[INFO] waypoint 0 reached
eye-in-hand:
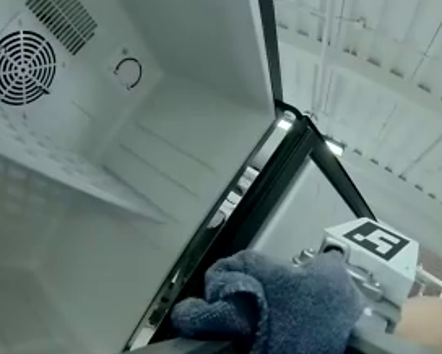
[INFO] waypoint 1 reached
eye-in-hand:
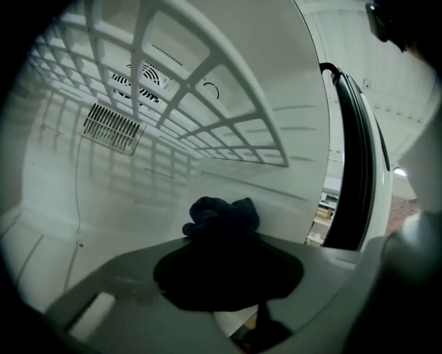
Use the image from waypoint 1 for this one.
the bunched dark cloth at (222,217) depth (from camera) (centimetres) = 8.7
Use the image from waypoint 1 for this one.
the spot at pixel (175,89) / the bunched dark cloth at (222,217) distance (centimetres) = 22.3
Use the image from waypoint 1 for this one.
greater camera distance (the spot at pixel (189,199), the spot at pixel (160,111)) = spot at pixel (189,199)
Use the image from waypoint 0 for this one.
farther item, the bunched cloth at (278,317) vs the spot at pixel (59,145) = spot at pixel (59,145)
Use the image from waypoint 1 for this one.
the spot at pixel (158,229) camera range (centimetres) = 17.9
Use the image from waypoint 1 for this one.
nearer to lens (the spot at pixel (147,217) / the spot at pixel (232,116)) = spot at pixel (232,116)
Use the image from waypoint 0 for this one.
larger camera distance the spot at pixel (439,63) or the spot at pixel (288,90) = spot at pixel (288,90)
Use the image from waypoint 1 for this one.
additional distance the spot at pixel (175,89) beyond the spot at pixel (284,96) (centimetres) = 2.0
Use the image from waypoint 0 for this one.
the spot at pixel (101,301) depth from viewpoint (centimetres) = 30.6
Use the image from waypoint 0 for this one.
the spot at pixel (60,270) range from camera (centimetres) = 34.2
